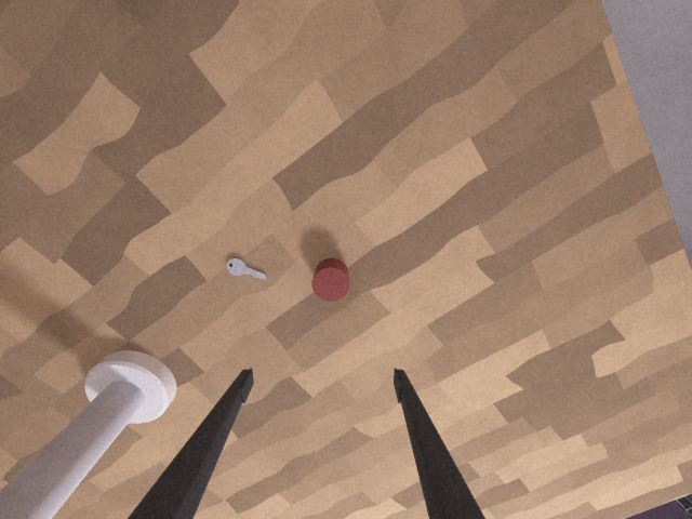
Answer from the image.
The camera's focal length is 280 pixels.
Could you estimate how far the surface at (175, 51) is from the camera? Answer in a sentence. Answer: From where the picture was taken, the surface at (175, 51) is about 8.5 inches away.
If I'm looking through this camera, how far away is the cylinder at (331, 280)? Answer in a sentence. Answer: In camera coordinates, the cylinder at (331, 280) has a depth of 10.1 inches.
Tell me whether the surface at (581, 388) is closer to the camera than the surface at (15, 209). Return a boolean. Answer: False
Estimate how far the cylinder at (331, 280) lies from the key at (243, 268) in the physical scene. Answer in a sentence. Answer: A string stretched from the key at (243, 268) to the cylinder at (331, 280) would measure 3.5 inches.
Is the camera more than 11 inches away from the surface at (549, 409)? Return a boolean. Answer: True
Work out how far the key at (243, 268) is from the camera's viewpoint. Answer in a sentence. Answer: The distance between the lens and the key at (243, 268) is 10.8 inches.
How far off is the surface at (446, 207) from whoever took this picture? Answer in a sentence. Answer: The z-distance from the camera to the surface at (446, 207) is 10.2 inches.
